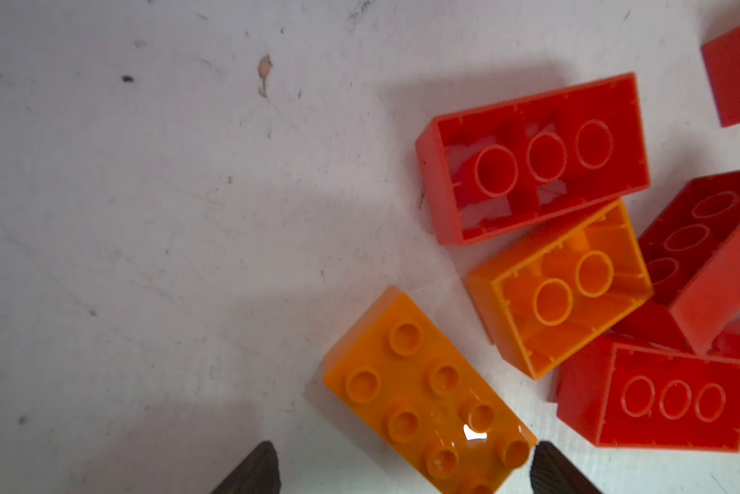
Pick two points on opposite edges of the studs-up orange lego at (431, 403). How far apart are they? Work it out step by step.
True span ~ 3.0 cm
Opposite edges: (392, 445), (469, 364)
Span in the image = sqrt((469 - 392)**2 + (445 - 364)**2) = 112 px
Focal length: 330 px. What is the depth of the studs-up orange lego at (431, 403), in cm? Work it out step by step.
Depth = focal length * true span / span in the image = 330 * 3.0 / 112 = 8.8 cm
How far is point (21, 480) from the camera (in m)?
0.09
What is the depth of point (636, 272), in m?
0.10
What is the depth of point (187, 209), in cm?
9.3
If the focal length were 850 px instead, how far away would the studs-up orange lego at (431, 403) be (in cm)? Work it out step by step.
Depth = focal length * true span / span in the image = 850 * 3.0 / 112 = 22.8 cm
